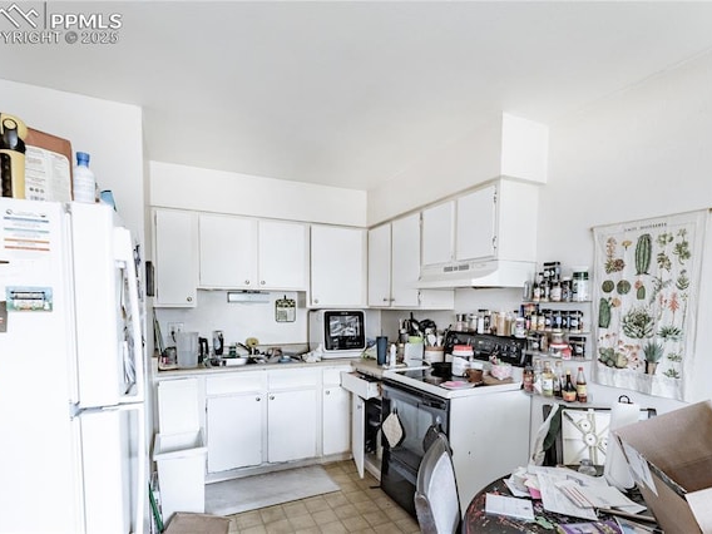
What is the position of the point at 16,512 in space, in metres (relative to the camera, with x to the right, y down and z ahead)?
(-0.92, 0.67, 1.03)

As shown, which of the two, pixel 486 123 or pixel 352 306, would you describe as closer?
pixel 486 123

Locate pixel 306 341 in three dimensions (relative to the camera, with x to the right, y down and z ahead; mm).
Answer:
(-499, 757, 3758)

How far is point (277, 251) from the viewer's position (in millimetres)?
3400

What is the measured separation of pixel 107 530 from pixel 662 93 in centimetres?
277

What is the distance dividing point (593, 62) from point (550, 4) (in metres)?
0.50

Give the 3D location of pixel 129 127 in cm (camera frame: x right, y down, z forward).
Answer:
(-126, -78, 209)

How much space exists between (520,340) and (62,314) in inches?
89.5

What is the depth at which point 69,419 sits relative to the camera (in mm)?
1054

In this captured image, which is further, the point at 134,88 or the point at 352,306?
the point at 352,306

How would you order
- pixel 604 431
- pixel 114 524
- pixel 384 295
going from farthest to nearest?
1. pixel 384 295
2. pixel 604 431
3. pixel 114 524

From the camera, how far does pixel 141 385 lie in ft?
4.06

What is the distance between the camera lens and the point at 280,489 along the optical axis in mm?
2780

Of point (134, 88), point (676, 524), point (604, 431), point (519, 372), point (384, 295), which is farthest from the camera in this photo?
point (384, 295)

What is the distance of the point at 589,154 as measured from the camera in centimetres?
203

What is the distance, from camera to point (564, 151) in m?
2.17

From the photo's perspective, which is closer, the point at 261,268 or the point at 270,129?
the point at 270,129

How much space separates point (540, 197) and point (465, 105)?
0.77 metres

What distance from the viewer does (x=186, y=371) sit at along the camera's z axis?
2.82 m

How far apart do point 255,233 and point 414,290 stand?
1497 millimetres

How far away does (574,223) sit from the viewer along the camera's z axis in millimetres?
2104

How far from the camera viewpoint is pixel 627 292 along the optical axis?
1814mm

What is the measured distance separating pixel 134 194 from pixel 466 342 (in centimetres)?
235
